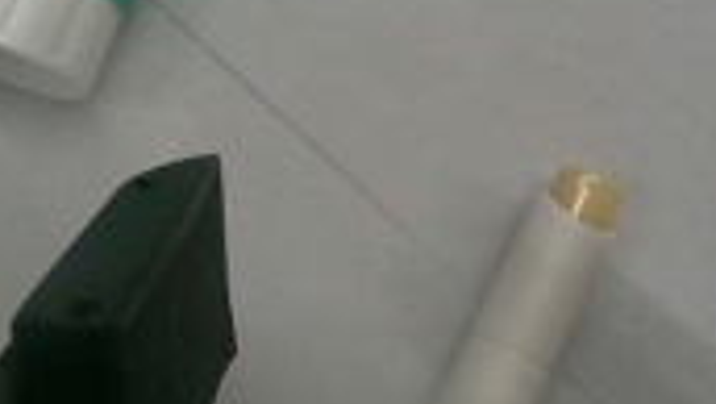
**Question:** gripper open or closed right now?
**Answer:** Can't tell, only one jaw is clearly in view

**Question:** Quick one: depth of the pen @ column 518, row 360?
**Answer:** 12.4 cm

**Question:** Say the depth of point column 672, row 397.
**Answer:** 13.2 cm

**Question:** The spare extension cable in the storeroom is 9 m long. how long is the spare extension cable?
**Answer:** The spare extension cable is 9 m long.

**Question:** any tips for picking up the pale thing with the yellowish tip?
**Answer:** Grip it across the sides of its body and close gently, since it's rounded and could roll.

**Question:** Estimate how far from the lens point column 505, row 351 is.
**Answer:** 12.4 cm

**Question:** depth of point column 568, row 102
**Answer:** 14.4 cm

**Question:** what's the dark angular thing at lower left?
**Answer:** It looks like one of the gripper's own fingers.

